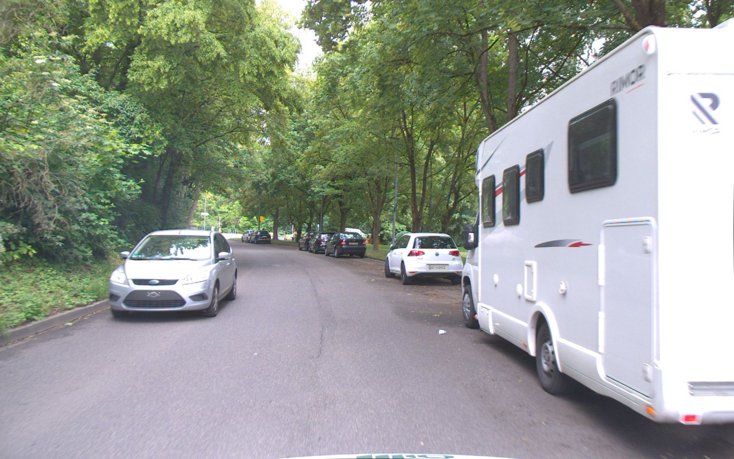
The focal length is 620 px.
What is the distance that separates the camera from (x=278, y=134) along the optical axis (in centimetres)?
2883

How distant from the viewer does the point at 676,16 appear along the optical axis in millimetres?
3730

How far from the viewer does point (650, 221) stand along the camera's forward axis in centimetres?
403

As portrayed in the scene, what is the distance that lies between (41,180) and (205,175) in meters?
26.7

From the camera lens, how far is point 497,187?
7.79 meters

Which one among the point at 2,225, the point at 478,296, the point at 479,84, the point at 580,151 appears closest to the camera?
the point at 580,151

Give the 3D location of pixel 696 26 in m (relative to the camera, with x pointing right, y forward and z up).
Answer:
(2.07, 3.95, 1.21)

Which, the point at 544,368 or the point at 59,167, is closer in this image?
the point at 544,368

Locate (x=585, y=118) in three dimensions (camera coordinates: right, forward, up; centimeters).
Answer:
(178, 514, 85)

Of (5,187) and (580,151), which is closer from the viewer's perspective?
(580,151)

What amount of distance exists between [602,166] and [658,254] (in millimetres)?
1151

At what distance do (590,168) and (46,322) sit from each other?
26.1 ft

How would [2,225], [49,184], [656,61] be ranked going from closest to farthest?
[656,61]
[2,225]
[49,184]

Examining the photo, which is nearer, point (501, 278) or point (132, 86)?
point (501, 278)

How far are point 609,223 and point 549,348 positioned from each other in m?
1.84

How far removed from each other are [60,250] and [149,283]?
384cm

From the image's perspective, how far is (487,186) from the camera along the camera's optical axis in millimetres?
8265

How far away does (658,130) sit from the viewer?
396cm

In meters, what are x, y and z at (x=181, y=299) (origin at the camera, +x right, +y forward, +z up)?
(-3.33, 10.74, -1.22)

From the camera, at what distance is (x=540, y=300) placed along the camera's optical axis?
6.23 m

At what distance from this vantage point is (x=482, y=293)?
28.2 feet

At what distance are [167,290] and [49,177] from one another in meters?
3.17

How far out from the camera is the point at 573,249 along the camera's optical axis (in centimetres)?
539
